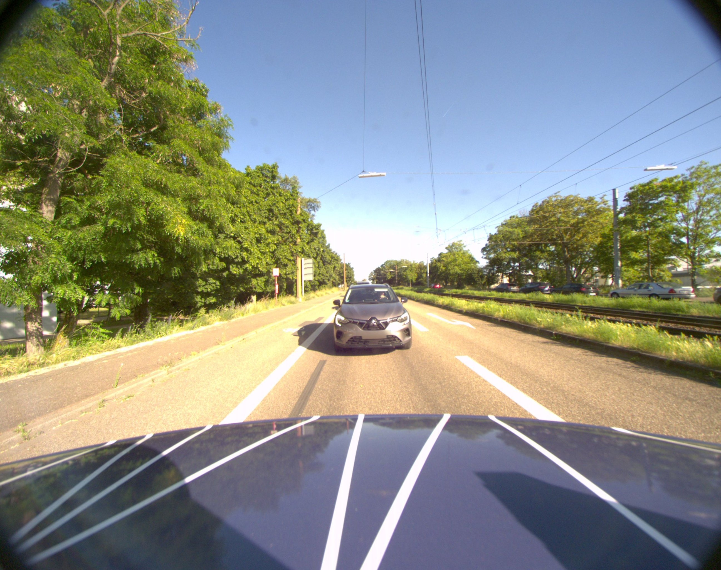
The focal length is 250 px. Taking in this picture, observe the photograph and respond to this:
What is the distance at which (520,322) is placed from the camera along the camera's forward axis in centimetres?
819

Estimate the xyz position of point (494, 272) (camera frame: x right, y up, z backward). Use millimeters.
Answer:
(27998, 3152, -53388)

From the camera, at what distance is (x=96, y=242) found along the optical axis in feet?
19.7

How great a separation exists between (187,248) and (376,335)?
634 centimetres

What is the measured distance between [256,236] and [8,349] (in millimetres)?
13648

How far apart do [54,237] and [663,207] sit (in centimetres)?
3781

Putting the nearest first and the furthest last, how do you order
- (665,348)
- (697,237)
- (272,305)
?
1. (665,348)
2. (272,305)
3. (697,237)

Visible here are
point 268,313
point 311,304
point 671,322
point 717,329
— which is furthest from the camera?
point 311,304

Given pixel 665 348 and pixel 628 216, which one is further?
pixel 628 216

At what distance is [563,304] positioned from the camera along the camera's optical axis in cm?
1622

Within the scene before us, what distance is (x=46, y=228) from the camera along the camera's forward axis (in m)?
5.98

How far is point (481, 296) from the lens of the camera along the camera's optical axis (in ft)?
88.4

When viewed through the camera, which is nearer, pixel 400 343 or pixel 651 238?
pixel 400 343

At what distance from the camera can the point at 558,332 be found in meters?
6.85

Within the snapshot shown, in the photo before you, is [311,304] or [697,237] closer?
[311,304]

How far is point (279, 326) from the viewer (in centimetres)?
1113

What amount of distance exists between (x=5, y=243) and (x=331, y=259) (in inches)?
1751

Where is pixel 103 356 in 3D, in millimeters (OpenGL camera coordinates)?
(-6488, -1732, -6357)

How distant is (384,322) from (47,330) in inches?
982

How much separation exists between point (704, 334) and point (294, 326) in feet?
43.4

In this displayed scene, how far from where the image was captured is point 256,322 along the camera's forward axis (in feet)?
39.1

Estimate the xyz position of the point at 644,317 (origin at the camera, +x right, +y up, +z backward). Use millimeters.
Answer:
(11958, -1245, -10707)

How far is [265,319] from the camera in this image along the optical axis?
42.6 feet
